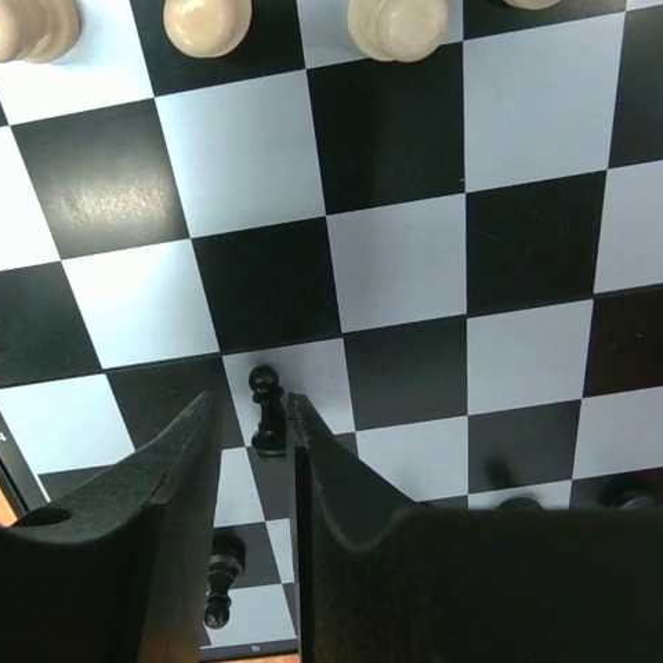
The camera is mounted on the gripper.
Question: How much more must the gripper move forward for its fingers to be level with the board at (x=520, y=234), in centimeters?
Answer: Approx. 2.5 centimeters

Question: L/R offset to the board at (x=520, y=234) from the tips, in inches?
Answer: Right 2.5 inches

